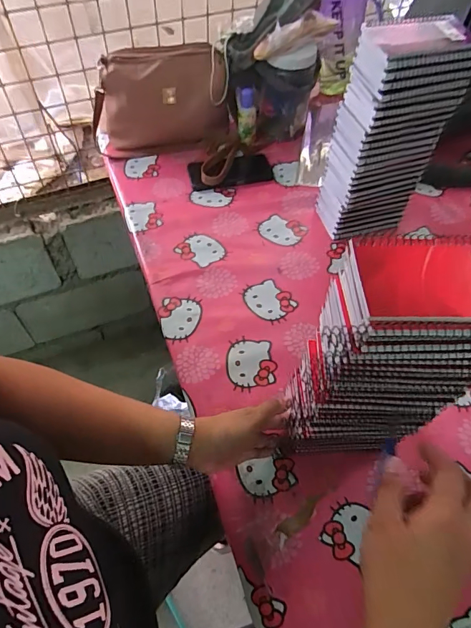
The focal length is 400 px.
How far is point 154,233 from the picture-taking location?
756mm

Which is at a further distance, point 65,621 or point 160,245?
point 160,245

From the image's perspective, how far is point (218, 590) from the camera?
3.240 ft

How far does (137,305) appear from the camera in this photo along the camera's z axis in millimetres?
1379

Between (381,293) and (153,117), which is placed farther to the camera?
(153,117)

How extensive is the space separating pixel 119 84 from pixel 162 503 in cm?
75.7

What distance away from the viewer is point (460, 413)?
56.7 cm

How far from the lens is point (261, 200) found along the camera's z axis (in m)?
0.821

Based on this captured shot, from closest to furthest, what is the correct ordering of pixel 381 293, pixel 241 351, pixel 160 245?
pixel 381 293
pixel 241 351
pixel 160 245

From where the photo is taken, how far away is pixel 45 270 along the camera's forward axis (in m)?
1.118

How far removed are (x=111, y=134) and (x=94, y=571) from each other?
33.24 inches

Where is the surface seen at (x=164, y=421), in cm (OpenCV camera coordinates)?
(-7.4, 11.3, 40.3)

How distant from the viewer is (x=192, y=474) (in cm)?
55.0

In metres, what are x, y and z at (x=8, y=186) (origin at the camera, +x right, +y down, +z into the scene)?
(-0.553, -0.301, 1.003)

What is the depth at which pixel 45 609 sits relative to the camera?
207 millimetres

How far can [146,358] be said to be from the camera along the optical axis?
1525 millimetres

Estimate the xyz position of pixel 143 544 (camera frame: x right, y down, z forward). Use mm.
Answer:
(-117, 294, 475)

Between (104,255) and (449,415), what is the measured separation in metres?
0.947

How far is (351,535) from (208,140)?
78.4cm

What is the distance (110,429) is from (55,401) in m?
0.059

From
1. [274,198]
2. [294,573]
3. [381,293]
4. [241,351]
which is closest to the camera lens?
[381,293]

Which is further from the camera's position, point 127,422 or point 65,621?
point 127,422
